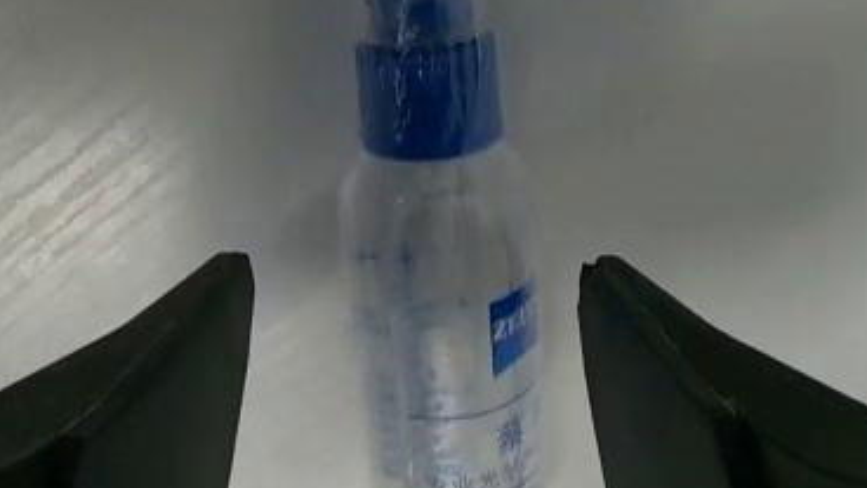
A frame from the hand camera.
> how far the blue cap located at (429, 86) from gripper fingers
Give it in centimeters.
3.1 centimeters
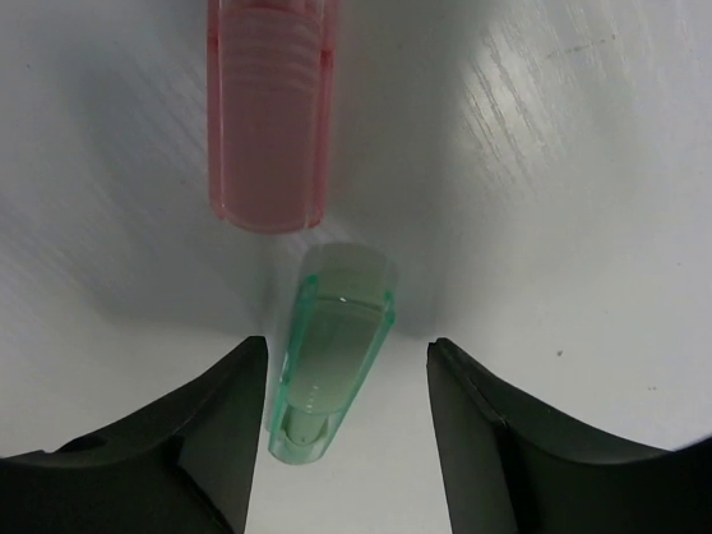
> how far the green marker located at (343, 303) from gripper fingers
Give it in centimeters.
2.1 centimeters
